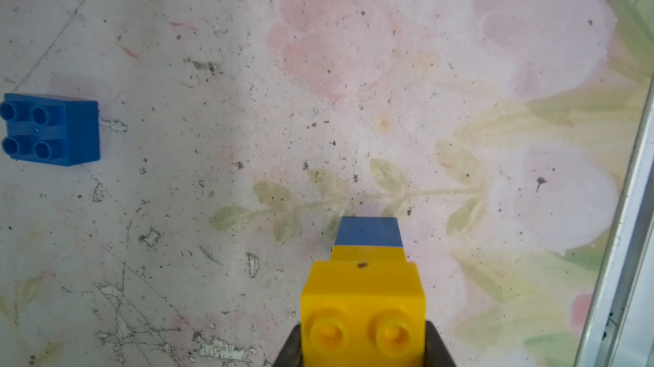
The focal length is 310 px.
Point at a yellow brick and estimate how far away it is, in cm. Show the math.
Position in the image: (364, 299)
Edge pixels: (302, 347), (423, 347)
Apparent size = 423 - 302 = 121 px
True size ≈ 3.0 cm
Depth = focal length * true size / apparent size = 310 * 3.0 / 121 = 7.7 cm
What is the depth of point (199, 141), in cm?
17.2
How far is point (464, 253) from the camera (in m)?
0.18
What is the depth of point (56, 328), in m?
0.20
